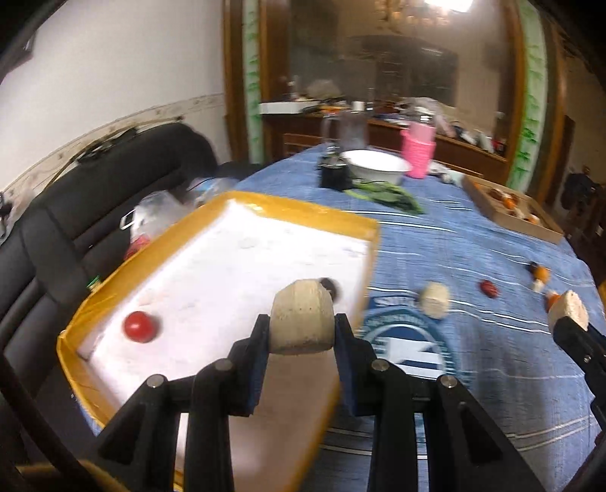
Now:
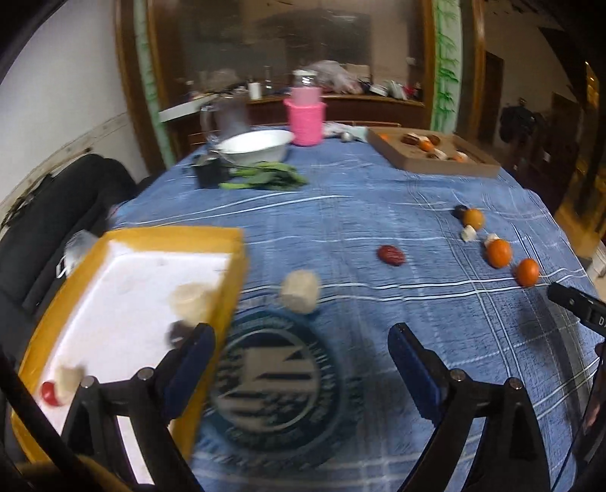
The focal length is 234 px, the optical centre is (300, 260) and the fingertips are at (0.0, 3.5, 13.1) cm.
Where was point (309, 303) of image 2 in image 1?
[443, 310]
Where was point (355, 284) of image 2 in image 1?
[467, 304]
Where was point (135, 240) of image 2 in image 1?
[263, 205]
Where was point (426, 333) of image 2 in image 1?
[509, 351]
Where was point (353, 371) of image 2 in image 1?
[466, 367]
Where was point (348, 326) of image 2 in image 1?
[464, 334]
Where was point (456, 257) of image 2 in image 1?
[527, 302]
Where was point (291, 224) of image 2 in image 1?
[414, 244]
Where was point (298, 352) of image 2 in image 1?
[430, 347]
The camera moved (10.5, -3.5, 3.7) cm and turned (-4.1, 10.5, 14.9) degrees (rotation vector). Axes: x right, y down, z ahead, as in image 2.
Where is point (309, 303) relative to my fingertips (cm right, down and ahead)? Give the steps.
In image 1: (443, 310)
Lens distortion: too large to triangulate
Depth by eye ≈ 18.8 cm
Right of the camera = (x − centre x) × depth ÷ focal length = (309 − 300) × 18.8 ÷ 234 = 0.7 cm
Down from the camera = (y − centre y) × depth ÷ focal length = (303 − 260) × 18.8 ÷ 234 = 3.5 cm
From the fingertips = (right, down, depth) − fingertips = (0.7, 3.5, 18.8) − (0.0, 3.5, 13.1) = (0.7, 0.0, 5.7) cm
If I closed now, would that point be between the fingertips? no
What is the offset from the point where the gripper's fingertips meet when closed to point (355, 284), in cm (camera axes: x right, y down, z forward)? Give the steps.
In image 1: (467, 304)
Lens distortion: too large to triangulate
Depth by eye ≈ 21.9 cm
Right of the camera = (x − centre x) × depth ÷ focal length = (355 − 300) × 21.9 ÷ 234 = 5.1 cm
Down from the camera = (y − centre y) × depth ÷ focal length = (284 − 260) × 21.9 ÷ 234 = 2.2 cm
From the fingertips = (right, down, depth) − fingertips = (5.1, 2.2, 21.9) − (0.0, 3.5, 13.1) = (5.1, -1.3, 8.8) cm
If I closed now, would that point be between the fingertips? no
